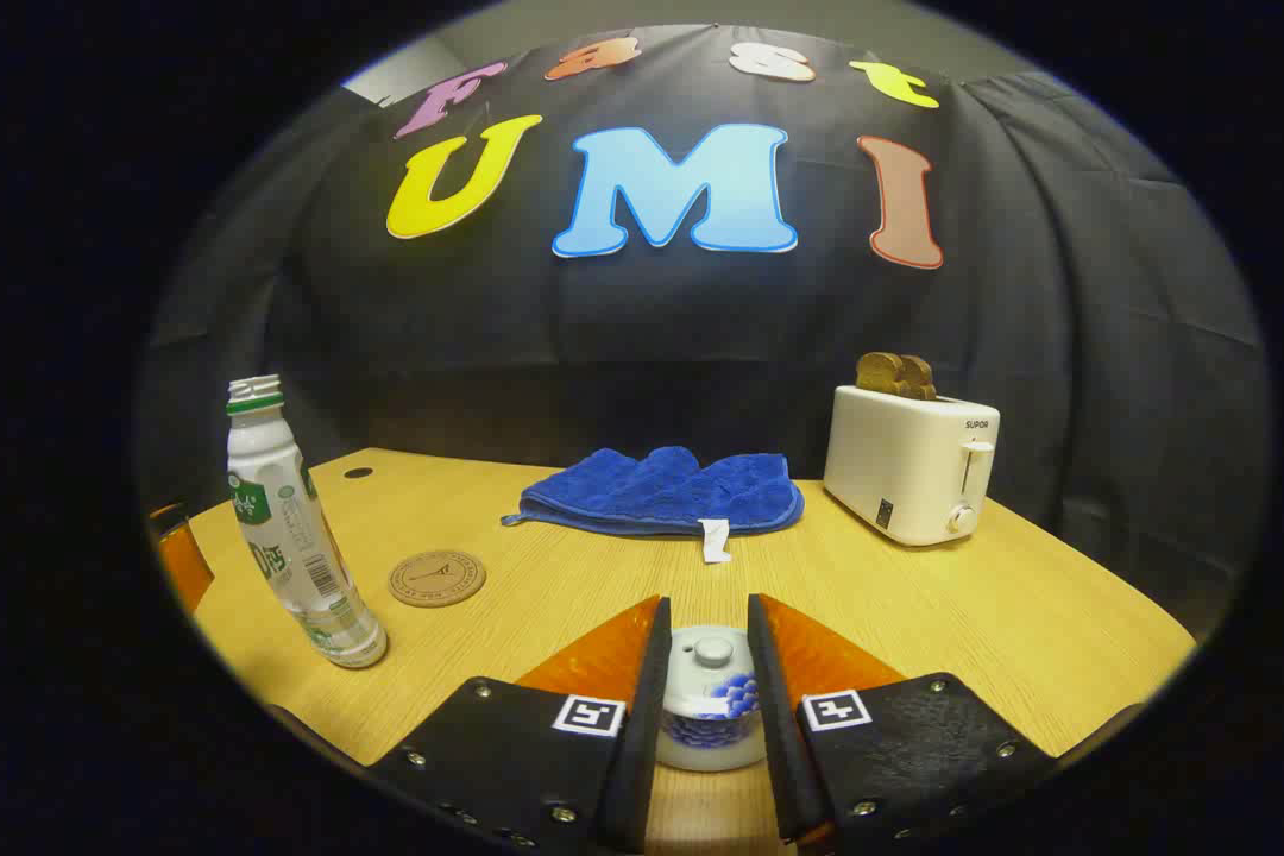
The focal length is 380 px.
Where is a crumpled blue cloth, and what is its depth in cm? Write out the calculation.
Pixel: (662, 490)
Edges: (523, 491), (798, 491)
Size in pixels = 798 - 523 = 275 px
Actual size ≈ 28.3 cm
Depth = focal length * actual size / size in pixels = 380 * 28.3 / 275 = 39.1 cm
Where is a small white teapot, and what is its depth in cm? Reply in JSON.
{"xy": [710, 702], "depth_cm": 8.9}
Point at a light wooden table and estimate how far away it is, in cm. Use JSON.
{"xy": [954, 618], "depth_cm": 19.4}
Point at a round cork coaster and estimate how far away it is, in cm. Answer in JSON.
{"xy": [438, 578], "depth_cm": 22.5}
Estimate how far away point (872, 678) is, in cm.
7.4
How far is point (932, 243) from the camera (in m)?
0.501
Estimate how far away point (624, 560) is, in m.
0.296
